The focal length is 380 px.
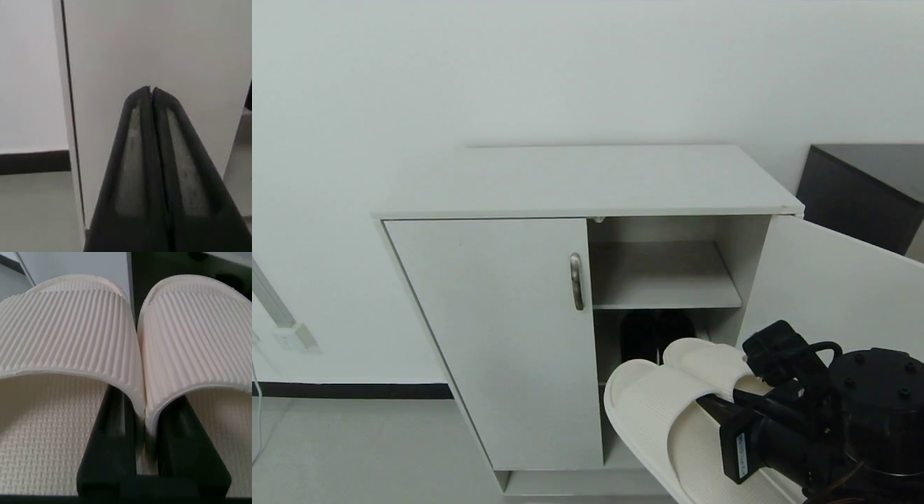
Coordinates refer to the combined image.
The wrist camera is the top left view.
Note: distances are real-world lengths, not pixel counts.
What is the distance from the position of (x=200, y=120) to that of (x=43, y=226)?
0.499 meters

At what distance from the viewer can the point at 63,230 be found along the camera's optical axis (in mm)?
856

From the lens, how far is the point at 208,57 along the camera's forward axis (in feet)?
1.538

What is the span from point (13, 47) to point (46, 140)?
0.849 feet

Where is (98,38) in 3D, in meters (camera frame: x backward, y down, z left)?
(-0.425, -0.099, 0.032)

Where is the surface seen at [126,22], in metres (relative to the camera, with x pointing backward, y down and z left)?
(-0.418, -0.115, 0.000)

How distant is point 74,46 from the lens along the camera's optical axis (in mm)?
426

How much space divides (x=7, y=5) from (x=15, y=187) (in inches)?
17.93

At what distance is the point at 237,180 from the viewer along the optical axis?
0.796 m

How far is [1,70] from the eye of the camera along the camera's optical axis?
76.3 cm

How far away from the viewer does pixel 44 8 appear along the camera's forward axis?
0.681 m

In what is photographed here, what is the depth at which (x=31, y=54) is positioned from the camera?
745mm

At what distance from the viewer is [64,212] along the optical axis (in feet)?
2.918

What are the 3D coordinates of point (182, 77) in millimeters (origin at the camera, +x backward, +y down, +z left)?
(-483, -62, -71)

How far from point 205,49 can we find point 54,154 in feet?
1.856

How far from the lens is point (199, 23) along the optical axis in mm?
435

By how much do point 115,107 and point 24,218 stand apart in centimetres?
49.9

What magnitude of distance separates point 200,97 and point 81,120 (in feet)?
0.536
